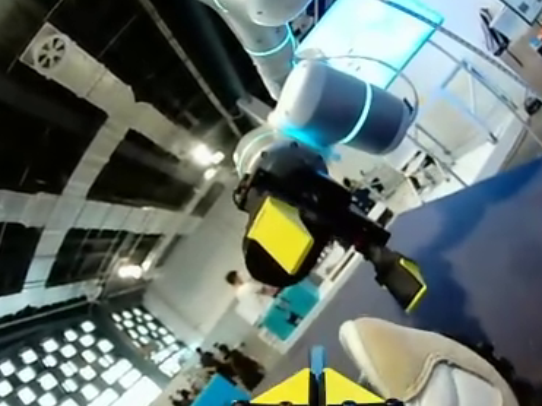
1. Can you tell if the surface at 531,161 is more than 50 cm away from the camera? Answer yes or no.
No
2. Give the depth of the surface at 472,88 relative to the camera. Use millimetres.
2519
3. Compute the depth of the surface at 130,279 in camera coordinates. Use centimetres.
731.3
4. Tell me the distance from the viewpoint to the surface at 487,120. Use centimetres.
260.0
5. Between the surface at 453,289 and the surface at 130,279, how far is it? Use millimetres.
8232
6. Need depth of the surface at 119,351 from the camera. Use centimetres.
638.6
